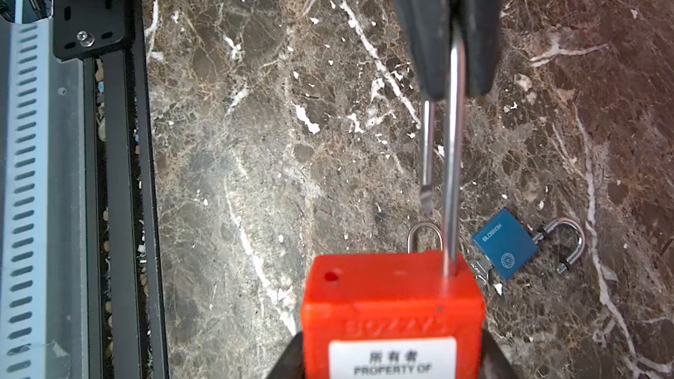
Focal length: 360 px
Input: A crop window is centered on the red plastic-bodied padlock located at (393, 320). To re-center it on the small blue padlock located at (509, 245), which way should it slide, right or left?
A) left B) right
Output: B
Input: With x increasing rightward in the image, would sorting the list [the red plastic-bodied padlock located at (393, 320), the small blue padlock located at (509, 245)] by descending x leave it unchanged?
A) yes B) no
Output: B
